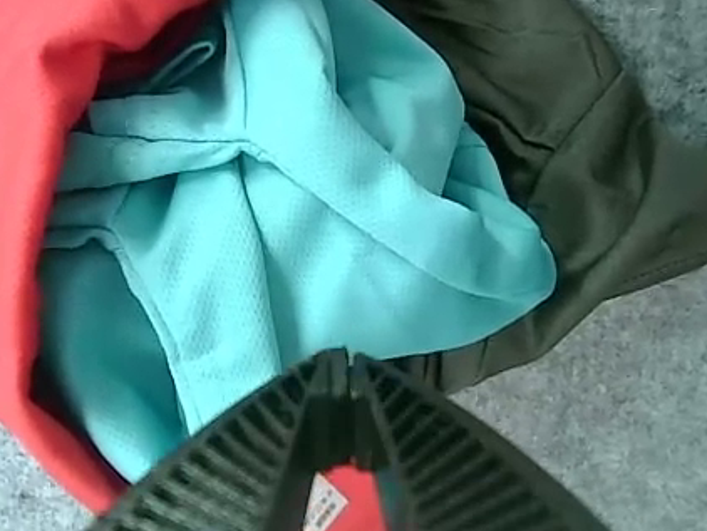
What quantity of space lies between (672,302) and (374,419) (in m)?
0.168

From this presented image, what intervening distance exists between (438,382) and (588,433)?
0.057 meters

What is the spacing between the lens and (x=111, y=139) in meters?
0.188

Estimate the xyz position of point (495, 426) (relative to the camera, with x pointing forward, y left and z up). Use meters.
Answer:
(0.268, -0.050, -0.057)

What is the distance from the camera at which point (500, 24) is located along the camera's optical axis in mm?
241

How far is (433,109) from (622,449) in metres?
0.134

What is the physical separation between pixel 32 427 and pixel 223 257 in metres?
0.057

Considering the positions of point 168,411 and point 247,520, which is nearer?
point 247,520

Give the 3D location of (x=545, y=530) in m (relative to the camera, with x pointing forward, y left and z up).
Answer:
(0.088, -0.022, -0.031)

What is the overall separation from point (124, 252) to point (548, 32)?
14.5 centimetres

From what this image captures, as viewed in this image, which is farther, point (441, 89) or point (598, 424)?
point (598, 424)

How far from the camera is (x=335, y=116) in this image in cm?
17.8

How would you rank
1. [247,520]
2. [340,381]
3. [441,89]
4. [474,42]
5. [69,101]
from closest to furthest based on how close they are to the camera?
1. [247,520]
2. [340,381]
3. [69,101]
4. [441,89]
5. [474,42]

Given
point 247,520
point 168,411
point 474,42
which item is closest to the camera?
point 247,520

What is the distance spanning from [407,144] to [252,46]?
0.156 ft

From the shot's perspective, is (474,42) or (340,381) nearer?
(340,381)

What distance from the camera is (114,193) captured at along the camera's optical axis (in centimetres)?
19.2

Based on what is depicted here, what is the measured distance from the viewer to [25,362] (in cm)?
17.1

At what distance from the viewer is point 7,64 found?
0.176 metres

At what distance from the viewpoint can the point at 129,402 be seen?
18.9 centimetres

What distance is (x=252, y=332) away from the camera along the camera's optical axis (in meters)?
0.182

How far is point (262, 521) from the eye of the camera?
0.294 ft

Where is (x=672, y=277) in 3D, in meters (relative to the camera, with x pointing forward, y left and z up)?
(0.237, -0.102, -0.004)
